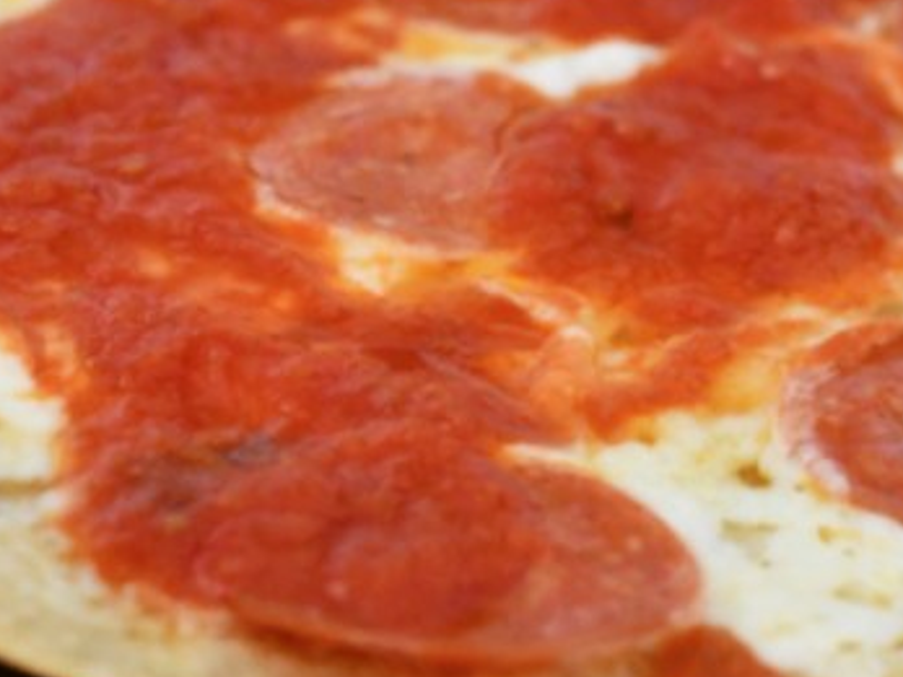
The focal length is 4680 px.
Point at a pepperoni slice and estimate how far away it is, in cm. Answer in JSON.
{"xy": [442, 556], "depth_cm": 50.6}
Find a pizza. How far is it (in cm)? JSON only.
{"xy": [452, 252], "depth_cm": 56.6}
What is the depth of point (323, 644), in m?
0.499
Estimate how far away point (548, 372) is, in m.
0.545
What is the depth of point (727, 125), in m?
0.592
